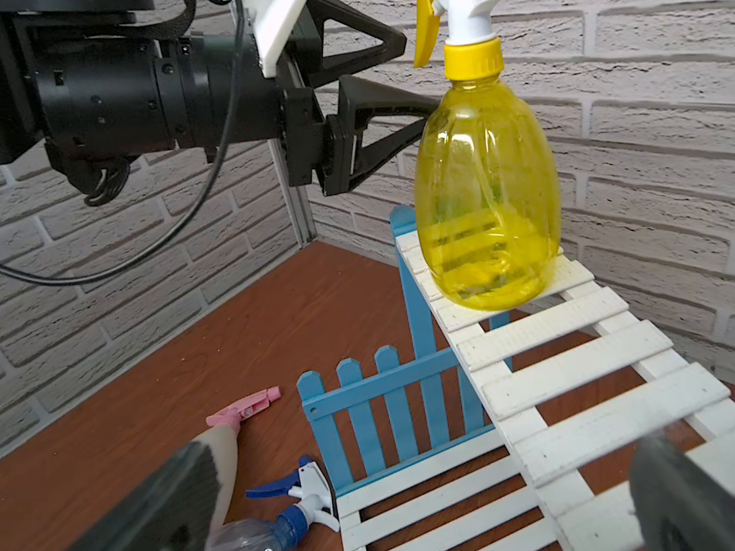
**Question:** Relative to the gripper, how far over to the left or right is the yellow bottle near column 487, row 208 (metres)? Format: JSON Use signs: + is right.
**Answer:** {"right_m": 0.030}

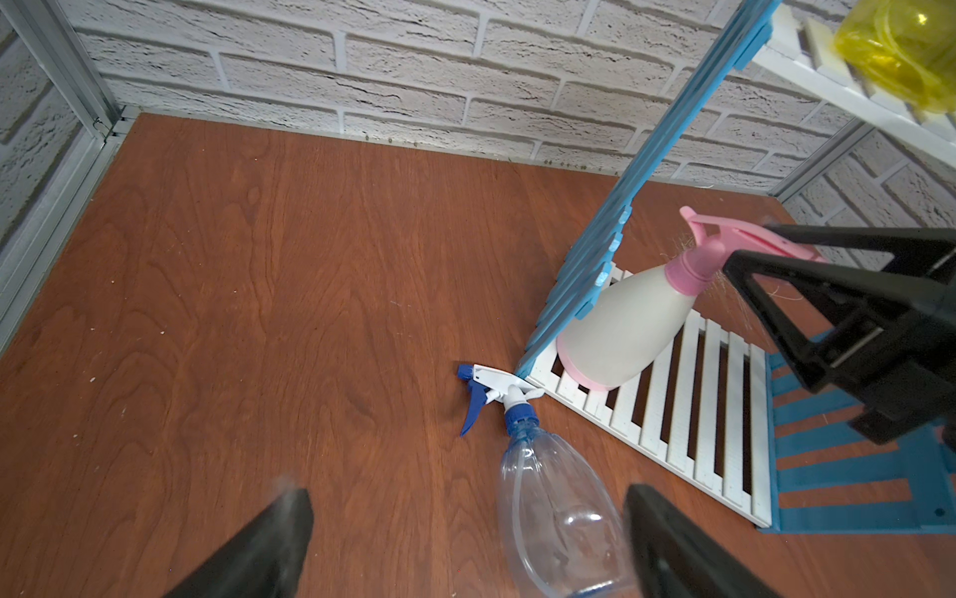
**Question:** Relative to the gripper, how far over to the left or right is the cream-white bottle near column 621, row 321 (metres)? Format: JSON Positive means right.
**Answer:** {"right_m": 0.133}

